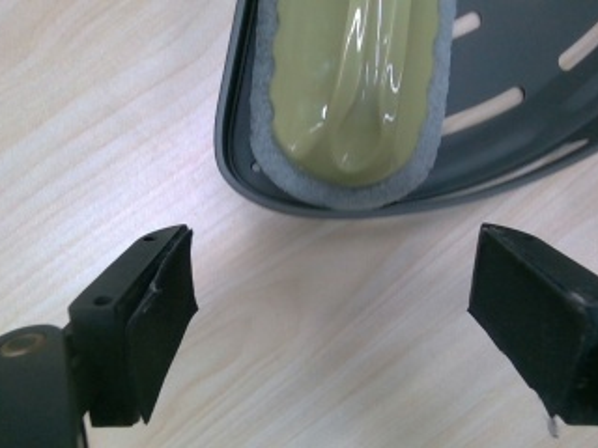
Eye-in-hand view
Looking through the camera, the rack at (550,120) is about 19.3 centimetres away.
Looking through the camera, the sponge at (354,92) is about 13.1 centimetres away.
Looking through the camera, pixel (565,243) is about 20.2 centimetres away.
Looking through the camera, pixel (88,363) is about 6.6 centimetres away.
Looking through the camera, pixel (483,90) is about 19.0 centimetres away.
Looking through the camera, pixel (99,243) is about 18.2 centimetres away.
